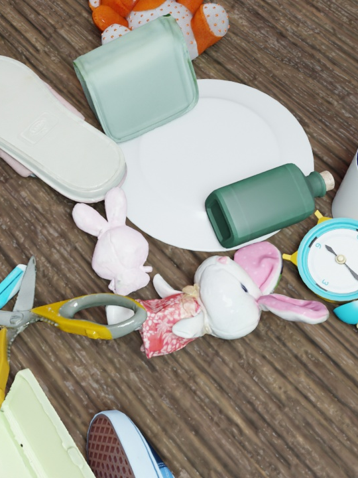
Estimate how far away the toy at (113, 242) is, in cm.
63.9
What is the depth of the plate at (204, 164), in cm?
70.8
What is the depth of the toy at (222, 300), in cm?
58.9
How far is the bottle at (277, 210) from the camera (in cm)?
63.6
